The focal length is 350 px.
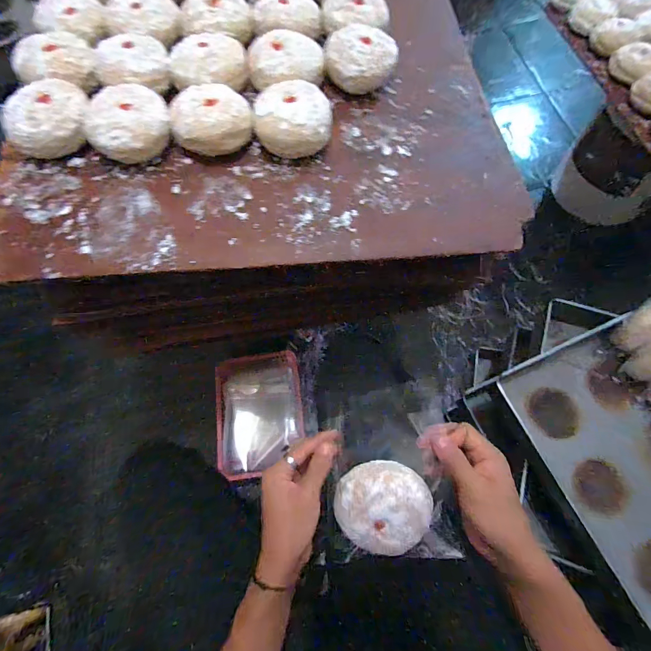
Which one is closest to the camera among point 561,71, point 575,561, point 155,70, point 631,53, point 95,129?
point 95,129

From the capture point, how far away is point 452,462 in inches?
12.50

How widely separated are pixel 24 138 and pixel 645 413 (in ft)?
2.928

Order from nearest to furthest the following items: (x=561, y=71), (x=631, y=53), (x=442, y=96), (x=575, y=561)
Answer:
(x=442, y=96) < (x=575, y=561) < (x=631, y=53) < (x=561, y=71)

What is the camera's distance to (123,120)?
36.4cm

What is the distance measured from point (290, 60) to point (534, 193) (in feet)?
3.437

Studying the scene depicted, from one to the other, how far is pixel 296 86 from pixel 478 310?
754mm

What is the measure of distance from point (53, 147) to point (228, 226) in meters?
0.203

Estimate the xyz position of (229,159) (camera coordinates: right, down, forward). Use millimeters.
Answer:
(-111, -191, 405)

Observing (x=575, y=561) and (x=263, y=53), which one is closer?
(x=263, y=53)

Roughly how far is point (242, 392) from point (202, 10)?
0.680 metres

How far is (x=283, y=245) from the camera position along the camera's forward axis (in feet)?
1.199

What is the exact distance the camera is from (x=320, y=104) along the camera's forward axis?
0.380 metres

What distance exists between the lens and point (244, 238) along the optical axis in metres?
0.369

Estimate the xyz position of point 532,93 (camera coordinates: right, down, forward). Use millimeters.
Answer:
(759, -850, 1288)

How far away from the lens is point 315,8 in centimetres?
46.1

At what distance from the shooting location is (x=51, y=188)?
384 millimetres

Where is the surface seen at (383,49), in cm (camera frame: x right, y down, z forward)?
(6.9, -33.0, 42.0)

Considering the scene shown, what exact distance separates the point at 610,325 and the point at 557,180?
0.756m

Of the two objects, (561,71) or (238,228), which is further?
(561,71)

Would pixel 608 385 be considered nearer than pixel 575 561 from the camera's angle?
No

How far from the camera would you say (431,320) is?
37.17 inches

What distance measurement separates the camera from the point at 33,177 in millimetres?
385
